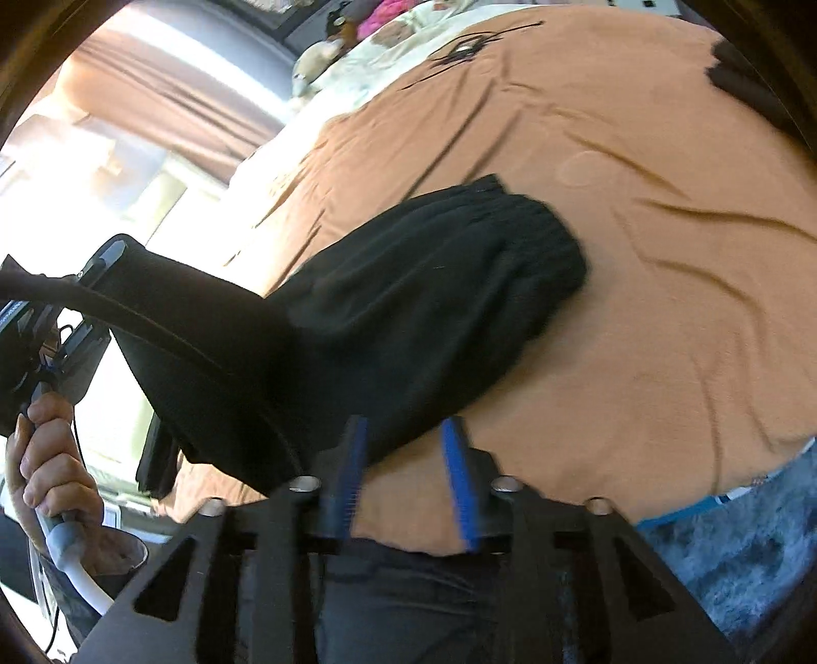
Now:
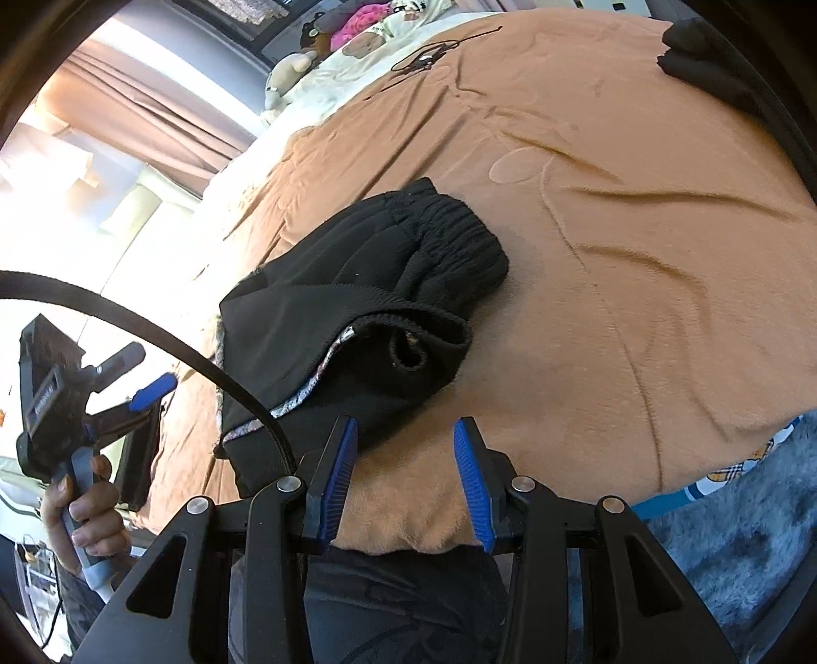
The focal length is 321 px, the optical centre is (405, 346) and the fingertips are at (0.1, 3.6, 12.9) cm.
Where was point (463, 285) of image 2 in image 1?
[551, 288]
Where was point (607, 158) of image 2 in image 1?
[672, 171]
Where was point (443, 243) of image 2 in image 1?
[533, 245]
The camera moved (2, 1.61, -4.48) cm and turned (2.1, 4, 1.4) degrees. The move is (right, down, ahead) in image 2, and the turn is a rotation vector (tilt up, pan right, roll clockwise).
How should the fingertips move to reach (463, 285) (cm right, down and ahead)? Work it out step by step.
Same point in image 1: (551, 288)
Lens distortion: too large to triangulate
Depth ≈ 15.6 cm
Right of the camera = (x - centre x) * depth / focal length = (463 - 405) * 15.6 / 321 = 2.8 cm
Down from the camera = (y - centre y) * depth / focal length = (285 - 346) * 15.6 / 321 = -3.0 cm
From the fingertips = (right, down, depth) - fingertips = (2.8, -3.0, 15.6) - (0.1, 3.6, 12.9) = (2.7, -6.6, 2.7) cm
Between the fingers? no
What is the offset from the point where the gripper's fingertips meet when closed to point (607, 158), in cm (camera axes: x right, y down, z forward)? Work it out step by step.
Same point in image 1: (672, 171)
Lens distortion: too large to triangulate
Depth ≈ 14.7 cm
Right of the camera ≈ 12.8 cm
Down from the camera ≈ -12.0 cm
From the fingertips = (right, down, depth) - fingertips = (12.8, -12.0, 14.7) - (0.1, 3.6, 12.9) = (12.7, -15.6, 1.8) cm
Between the fingers? no
